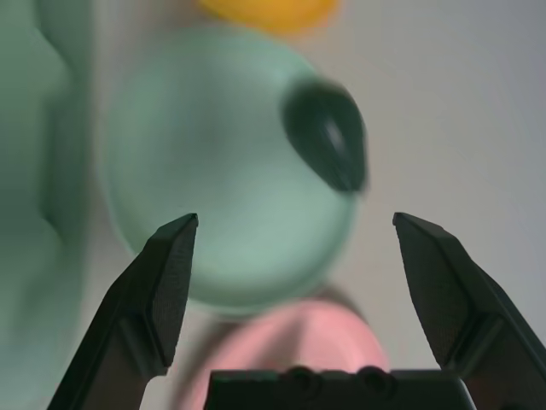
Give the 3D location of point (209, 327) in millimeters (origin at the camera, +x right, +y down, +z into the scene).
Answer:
(-40, 84, 230)

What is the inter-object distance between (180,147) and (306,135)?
98 millimetres

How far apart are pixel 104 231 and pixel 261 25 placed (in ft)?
0.610

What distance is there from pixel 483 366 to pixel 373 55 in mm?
318

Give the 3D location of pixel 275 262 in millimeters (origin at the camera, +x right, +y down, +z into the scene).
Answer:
(6, 43, 249)

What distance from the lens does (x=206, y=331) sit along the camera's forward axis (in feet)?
0.751

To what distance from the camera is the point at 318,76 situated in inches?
11.02

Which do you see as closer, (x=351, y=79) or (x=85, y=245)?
(x=85, y=245)

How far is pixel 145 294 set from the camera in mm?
79

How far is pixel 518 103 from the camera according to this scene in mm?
458

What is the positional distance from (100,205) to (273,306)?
128 millimetres

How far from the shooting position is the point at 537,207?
0.467 metres

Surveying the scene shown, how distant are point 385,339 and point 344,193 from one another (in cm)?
14.7

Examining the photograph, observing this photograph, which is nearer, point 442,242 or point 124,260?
point 442,242

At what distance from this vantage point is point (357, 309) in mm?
299

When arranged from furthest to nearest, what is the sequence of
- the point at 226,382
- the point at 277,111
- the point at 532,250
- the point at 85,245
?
the point at 532,250
the point at 277,111
the point at 85,245
the point at 226,382

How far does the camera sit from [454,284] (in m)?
0.084

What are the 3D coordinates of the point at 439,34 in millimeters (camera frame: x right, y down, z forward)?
(199, -198, 387)

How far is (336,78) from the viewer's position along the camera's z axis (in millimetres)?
304

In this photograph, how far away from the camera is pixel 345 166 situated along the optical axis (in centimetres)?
26.6

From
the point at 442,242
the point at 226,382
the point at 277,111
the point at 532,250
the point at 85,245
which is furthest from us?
the point at 532,250

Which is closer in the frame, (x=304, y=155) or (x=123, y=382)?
(x=123, y=382)

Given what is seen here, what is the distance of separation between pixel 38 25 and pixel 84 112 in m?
0.053
